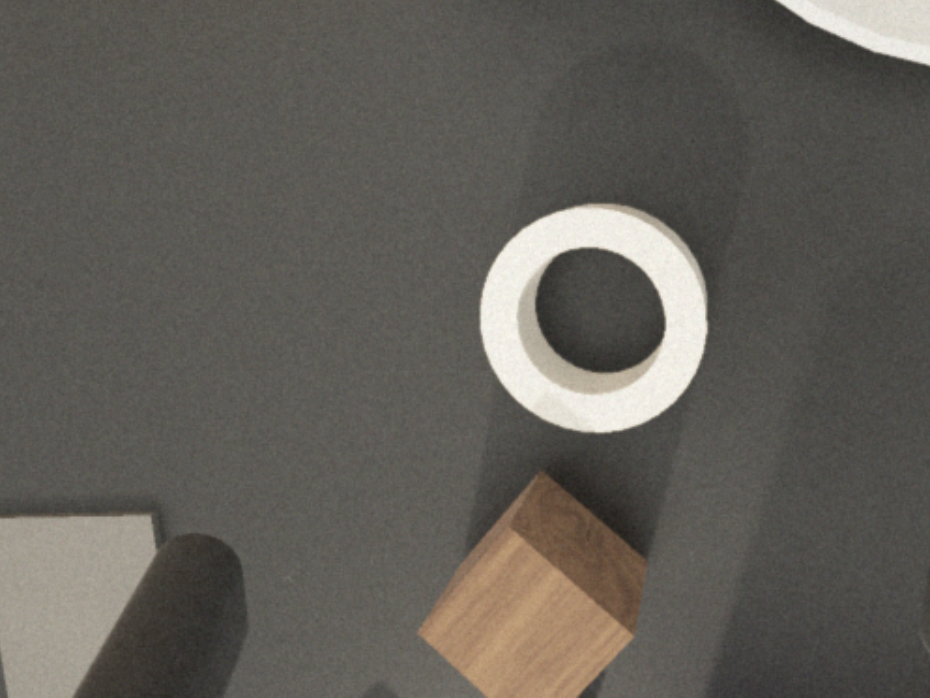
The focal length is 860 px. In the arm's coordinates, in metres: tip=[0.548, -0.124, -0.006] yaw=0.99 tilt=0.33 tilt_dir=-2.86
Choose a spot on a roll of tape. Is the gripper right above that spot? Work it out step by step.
Roll of tape: pixel (573, 384)
Where the gripper would land: (648, 393)
Gap right in the image ~ -0.017 m
Gap up in the image ~ -0.002 m
Image right, in the arm's axes = (cos(yaw), sin(yaw)) = (cos(0.99), sin(0.99)) = (0.549, 0.836)
Image up, in the arm's axes = (-sin(yaw), cos(yaw)) = (-0.836, 0.549)
Move = gap right * image right + gap up * image up = -0.017 * (0.549, 0.836) + (-0.002) * (-0.836, 0.549) = (-0.008, -0.015) m
New position = tip + move = (0.548, -0.124) + (-0.008, -0.015) = (0.540, -0.139) m
Distance to move = sqrt((-0.008)**2 + (-0.015)**2) = 0.017 m
Lined up (within 0.02 m)? 0.017 < 0.02, so yes
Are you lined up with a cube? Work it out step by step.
Cube: pixel (539, 599)
Where the gripper would land: (648, 393)
Gap right in the image ~ -0.021 m
Gap up in the image ~ -0.041 m
Image right, in the arm's axes = (cos(yaw), sin(yaw)) = (cos(0.99), sin(0.99)) = (0.549, 0.836)
Image up, in the arm's axes = (-sin(yaw), cos(yaw)) = (-0.836, 0.549)
Move = gap right * image right + gap up * image up = -0.021 * (0.549, 0.836) + (-0.041) * (-0.836, 0.549) = (0.023, -0.040) m
New position = tip + move = (0.548, -0.124) + (0.023, -0.040) = (0.571, -0.164) m
Distance to move = sqrt(0.023**2 + (-0.040)**2) = 0.046 m
Lined up (within 0.02 m)? 0.046 >= 0.02, so no
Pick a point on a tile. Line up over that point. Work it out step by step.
Tile: pixel (60, 590)
Where the gripper would land: (648, 393)
Gap right in the image ~ -0.166 m
Gap up in the image ~ -0.073 m
Image right, in the arm's axes = (cos(yaw), sin(yaw)) = (cos(0.99), sin(0.99)) = (0.549, 0.836)
Image up, in the arm's axes = (-sin(yaw), cos(yaw)) = (-0.836, 0.549)
Move = gap right * image right + gap up * image up = -0.166 * (0.549, 0.836) + (-0.073) * (-0.836, 0.549) = (-0.030, -0.179) m
New position = tip + move = (0.548, -0.124) + (-0.030, -0.179) = (0.518, -0.303) m
Distance to move = sqrt((-0.030)**2 + (-0.179)**2) = 0.181 m
Lined up before the move (within 0.02 m)? 0.181 >= 0.02, so no
